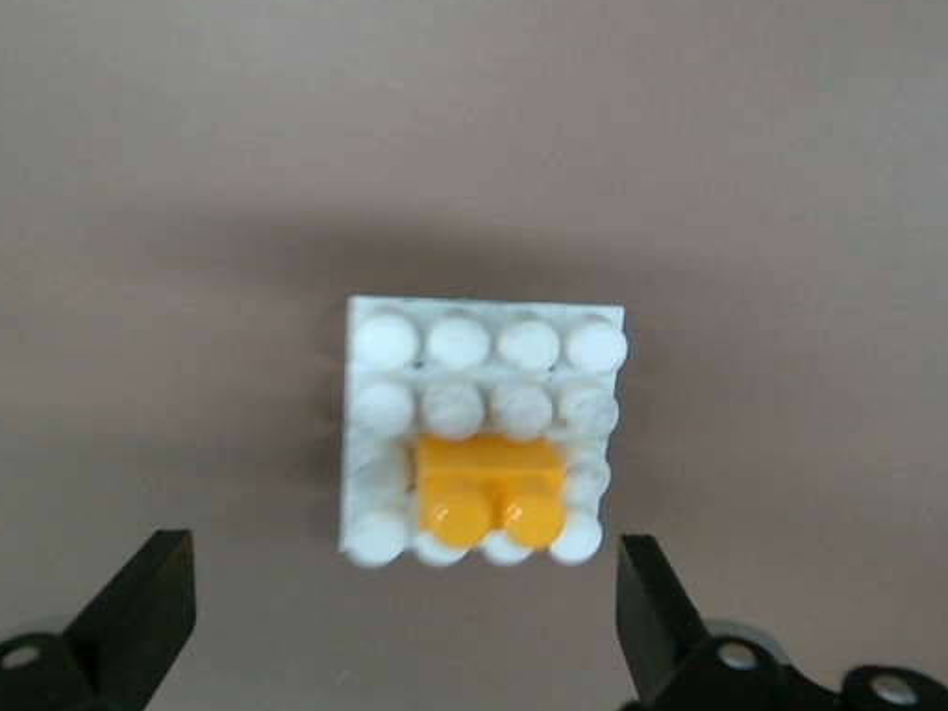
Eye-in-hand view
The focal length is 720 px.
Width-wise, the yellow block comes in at 1.7 in.
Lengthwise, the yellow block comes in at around 2.4 in.
